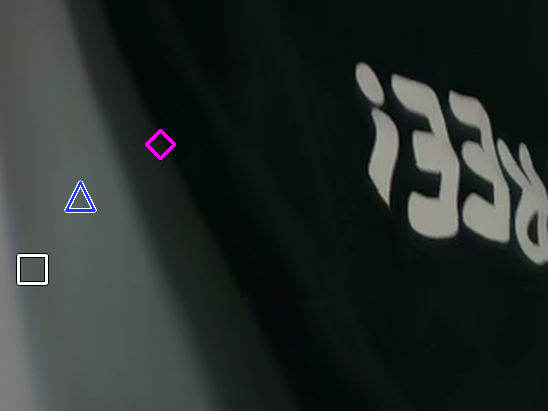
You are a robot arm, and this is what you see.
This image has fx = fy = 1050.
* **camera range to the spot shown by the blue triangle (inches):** 8.5
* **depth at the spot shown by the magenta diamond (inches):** 9.4
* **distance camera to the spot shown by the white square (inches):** 7.9
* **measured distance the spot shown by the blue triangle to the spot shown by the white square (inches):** 0.8
